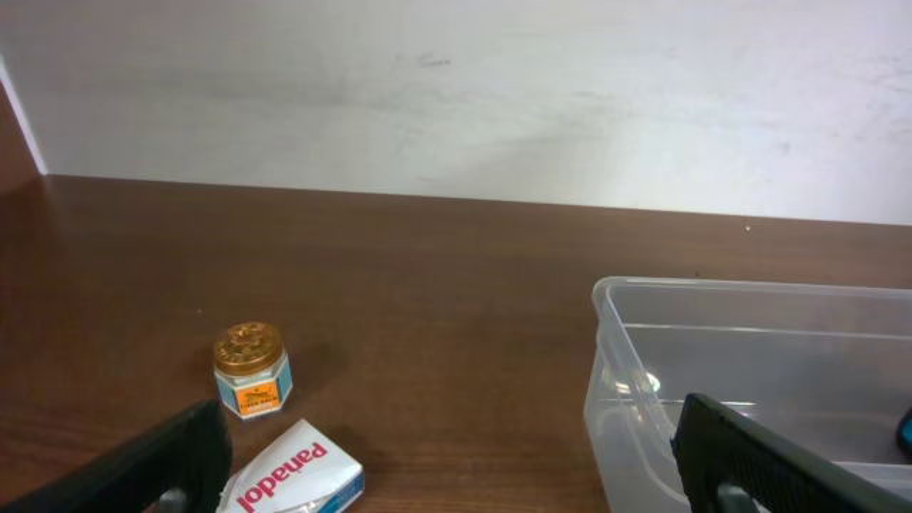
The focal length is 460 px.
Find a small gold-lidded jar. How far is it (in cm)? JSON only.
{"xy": [251, 356], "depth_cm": 27.3}
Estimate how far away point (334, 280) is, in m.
0.44
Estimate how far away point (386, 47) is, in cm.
54.2
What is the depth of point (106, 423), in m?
0.28
